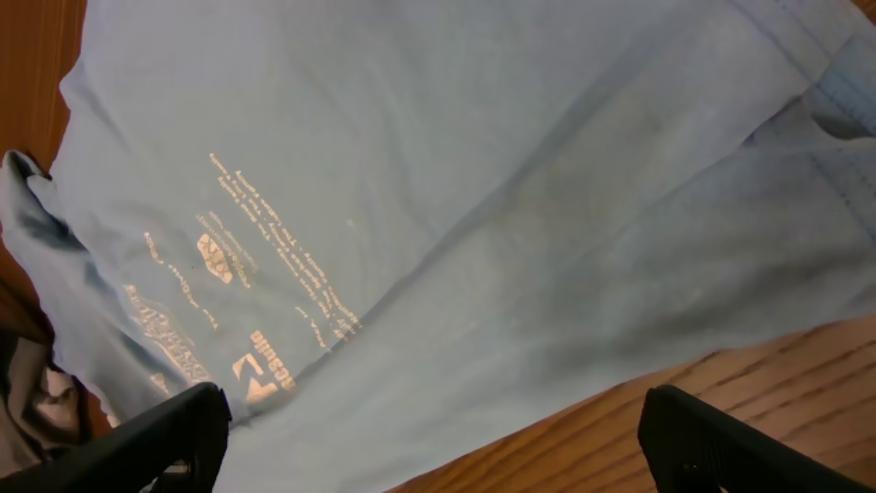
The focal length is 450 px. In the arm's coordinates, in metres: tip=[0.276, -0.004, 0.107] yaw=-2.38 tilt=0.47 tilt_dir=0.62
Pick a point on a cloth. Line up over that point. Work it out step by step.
Cloth: pixel (452, 155)
Going straight down, the gripper lands at: (555, 240)
Error right in the picture ≈ -0.050 m
Error up in the picture ≈ 0.033 m
Picture right, in the arm's axes = (cos(yaw), sin(yaw)) = (cos(-2.38), sin(-2.38)) = (-0.724, -0.690)
Picture up, in the arm's axes = (-sin(yaw), cos(yaw)) = (0.690, -0.724)
Move = error right × picture right + error up × picture up = -0.050 × (-0.724, -0.690) + 0.033 × (0.690, -0.724) = (0.059, 0.011) m
New position = tip + move = (0.276, -0.004) + (0.059, 0.011) = (0.335, 0.007) m
Length of the move = √(0.059² + 0.011²) = 0.060 m
Lined up before the move (within 0.02 m)? 0.060 ≥ 0.02, so no
